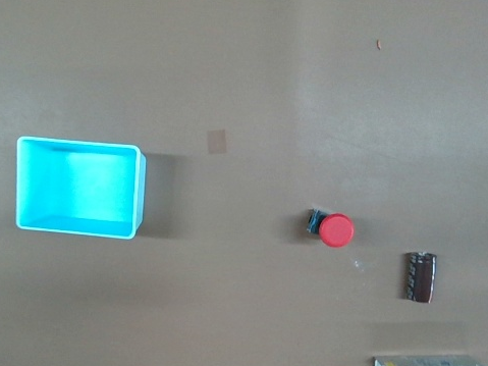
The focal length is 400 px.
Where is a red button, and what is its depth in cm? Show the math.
Location: (337, 227)
Endpoints: (319, 230), (354, 230)
Span in the image = 354 - 319 = 35 px
Physical span ≈ 3.9 cm
Distance = focal length · physical span / span in the image = 400 · 3.9 / 35 = 44.6 cm
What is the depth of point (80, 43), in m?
0.498
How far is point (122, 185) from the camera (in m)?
0.525
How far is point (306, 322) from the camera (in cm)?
54.1
